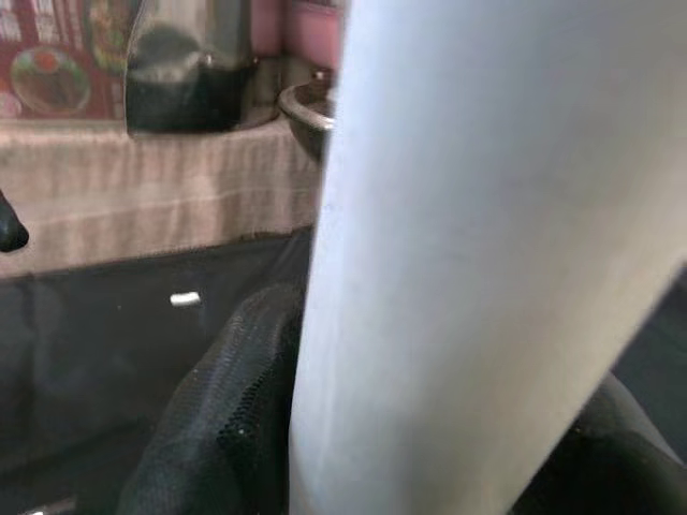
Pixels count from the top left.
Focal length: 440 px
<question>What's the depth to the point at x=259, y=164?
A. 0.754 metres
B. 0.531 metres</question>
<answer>A</answer>
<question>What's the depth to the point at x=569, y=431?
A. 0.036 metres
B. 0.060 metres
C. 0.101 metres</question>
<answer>B</answer>
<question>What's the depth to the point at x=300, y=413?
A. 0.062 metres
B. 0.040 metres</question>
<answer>A</answer>
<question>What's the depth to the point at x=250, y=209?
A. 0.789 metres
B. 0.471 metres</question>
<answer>A</answer>
